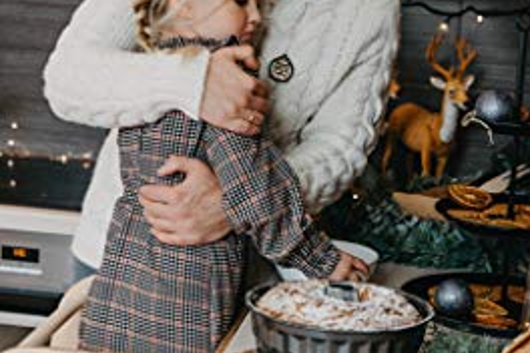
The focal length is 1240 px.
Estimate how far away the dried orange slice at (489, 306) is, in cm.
172.2
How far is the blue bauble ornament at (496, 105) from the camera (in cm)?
172.9
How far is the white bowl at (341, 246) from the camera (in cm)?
193.6
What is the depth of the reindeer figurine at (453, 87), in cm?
286.5
